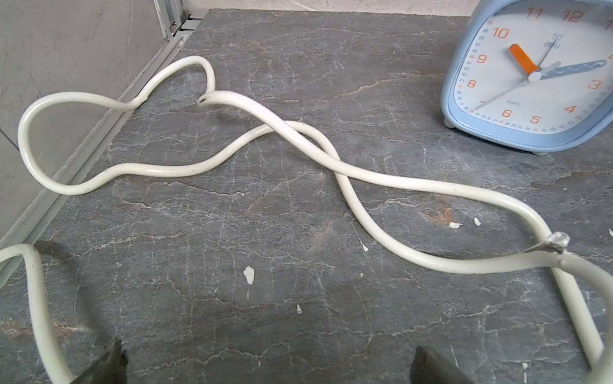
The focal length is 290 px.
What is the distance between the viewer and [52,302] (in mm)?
147

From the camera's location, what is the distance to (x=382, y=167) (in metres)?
0.219

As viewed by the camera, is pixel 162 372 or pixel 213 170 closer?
pixel 162 372

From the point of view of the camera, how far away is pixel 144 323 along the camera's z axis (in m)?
0.144

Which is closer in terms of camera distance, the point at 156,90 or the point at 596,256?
the point at 596,256

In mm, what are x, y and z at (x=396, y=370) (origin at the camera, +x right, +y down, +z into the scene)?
(42, 79, 142)

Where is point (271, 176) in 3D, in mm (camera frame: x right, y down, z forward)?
(-26, -11, 209)

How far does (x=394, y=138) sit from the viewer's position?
236 millimetres

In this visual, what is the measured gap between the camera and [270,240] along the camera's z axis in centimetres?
17.8

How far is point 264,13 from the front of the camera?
371 mm

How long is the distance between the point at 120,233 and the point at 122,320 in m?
0.055

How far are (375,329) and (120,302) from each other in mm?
140

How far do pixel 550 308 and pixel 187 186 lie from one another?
22.1cm

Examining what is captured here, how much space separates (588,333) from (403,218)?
0.315 ft

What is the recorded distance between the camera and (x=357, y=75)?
0.944 ft

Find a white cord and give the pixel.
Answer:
[167,172]

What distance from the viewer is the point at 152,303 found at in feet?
0.495
